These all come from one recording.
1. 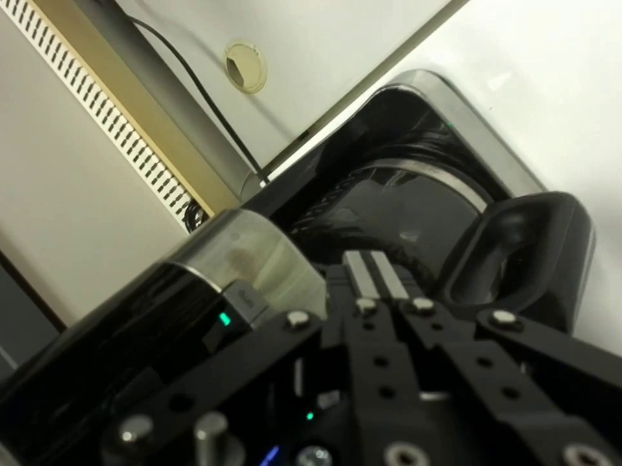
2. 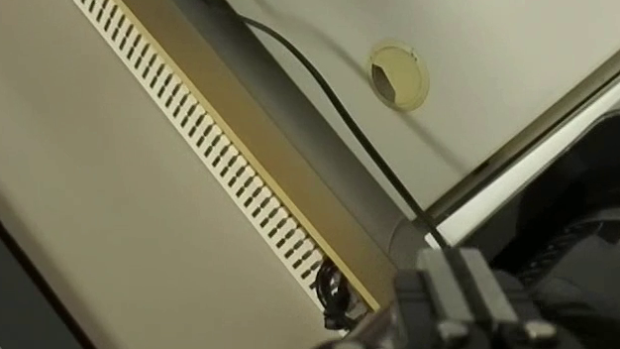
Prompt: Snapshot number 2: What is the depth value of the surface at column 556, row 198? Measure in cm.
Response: around 42 centimetres

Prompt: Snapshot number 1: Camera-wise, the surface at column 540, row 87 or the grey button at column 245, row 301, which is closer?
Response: the grey button at column 245, row 301

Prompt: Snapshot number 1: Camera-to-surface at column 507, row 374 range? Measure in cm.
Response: around 10 centimetres

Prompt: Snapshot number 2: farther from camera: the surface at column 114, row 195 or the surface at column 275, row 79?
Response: the surface at column 275, row 79

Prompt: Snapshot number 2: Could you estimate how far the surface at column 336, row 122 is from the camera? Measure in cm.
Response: around 85 centimetres

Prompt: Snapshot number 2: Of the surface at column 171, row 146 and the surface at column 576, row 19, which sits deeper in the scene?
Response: the surface at column 171, row 146

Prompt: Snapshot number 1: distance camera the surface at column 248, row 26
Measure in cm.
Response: around 65 centimetres

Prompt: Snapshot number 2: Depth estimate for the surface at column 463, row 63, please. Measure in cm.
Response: around 71 centimetres

